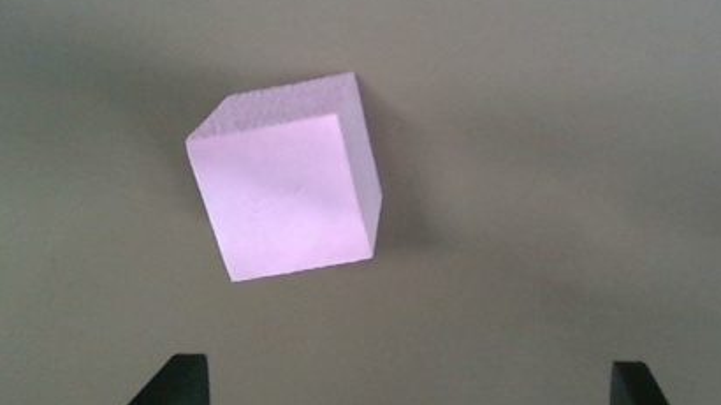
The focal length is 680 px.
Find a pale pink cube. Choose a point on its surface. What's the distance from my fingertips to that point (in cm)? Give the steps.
Where the fingertips would meet: pixel (411, 394), depth ~ 16.4 cm
Pale pink cube: pixel (287, 182), depth ~ 26.3 cm
Ahead = object depth - fingertip depth = 26.3 - 16.4 = 9.9 cm
Right of the fingertips ~ -5.4 cm
Down from the fingertips ~ -4.4 cm
Total distance = sqrt(ahead**2 + right**2 + down**2) = sqrt(9.9**2 + (-5.4)**2 + (-4.4)**2) = 12.1 cm
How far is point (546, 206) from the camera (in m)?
0.332
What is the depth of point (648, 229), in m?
0.337
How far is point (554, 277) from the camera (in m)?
0.346
